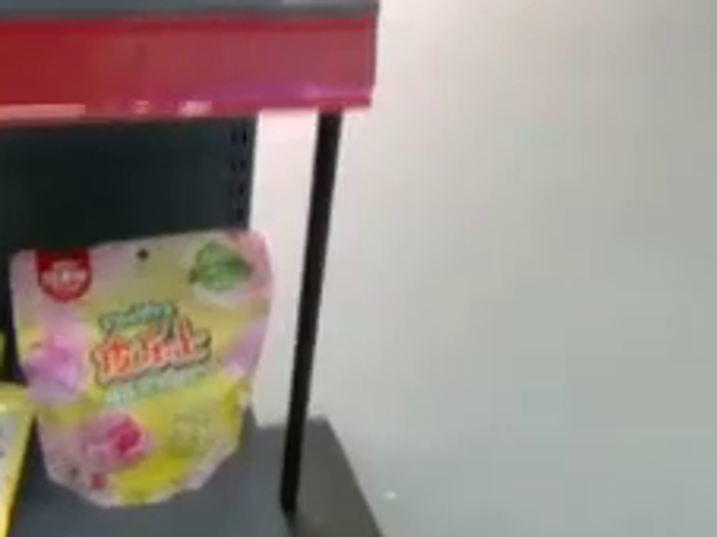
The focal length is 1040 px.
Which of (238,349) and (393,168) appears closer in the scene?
(238,349)

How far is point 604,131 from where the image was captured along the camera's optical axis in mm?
2366

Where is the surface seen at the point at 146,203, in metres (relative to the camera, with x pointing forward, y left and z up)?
(0.847, 0.172, 0.052)

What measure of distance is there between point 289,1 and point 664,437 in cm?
137.1

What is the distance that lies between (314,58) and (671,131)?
2093 millimetres

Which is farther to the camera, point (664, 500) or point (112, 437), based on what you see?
point (664, 500)

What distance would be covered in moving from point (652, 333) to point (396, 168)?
59.1cm

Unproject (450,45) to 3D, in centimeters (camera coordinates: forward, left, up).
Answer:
(257.3, -21.8, 52.8)

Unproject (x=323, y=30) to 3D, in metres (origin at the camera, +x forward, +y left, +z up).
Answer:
(0.452, 0.015, 0.101)

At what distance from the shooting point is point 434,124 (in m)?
2.269

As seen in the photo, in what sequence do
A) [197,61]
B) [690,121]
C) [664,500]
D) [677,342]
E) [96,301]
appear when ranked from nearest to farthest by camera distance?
[197,61], [96,301], [664,500], [677,342], [690,121]

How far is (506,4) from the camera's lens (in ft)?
9.144

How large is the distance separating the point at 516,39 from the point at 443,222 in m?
0.825

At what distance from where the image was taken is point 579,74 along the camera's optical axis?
8.347ft

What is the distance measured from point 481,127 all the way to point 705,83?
65.7 centimetres

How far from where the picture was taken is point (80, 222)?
84.0 centimetres

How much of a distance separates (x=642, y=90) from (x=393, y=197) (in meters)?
0.812

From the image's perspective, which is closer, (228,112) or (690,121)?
(228,112)

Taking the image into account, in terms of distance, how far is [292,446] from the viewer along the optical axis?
51.24 inches

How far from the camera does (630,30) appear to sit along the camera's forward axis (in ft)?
9.116

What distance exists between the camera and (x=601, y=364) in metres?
1.777

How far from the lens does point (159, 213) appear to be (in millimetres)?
856

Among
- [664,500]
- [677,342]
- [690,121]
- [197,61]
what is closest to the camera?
[197,61]
